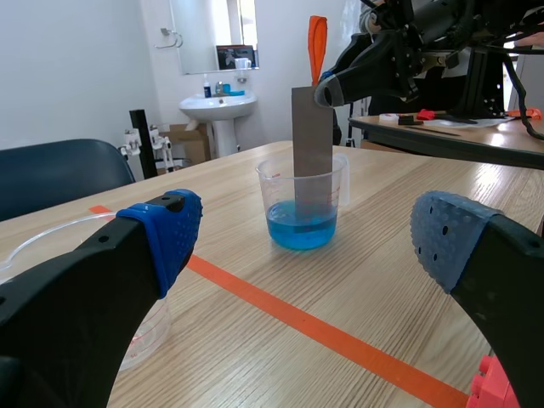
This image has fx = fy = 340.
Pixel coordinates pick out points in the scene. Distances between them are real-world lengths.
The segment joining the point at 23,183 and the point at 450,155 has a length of 38 inches.
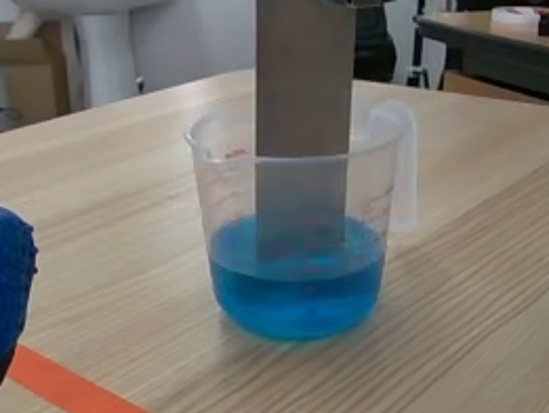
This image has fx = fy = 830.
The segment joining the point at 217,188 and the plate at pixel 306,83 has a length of 2 inches.
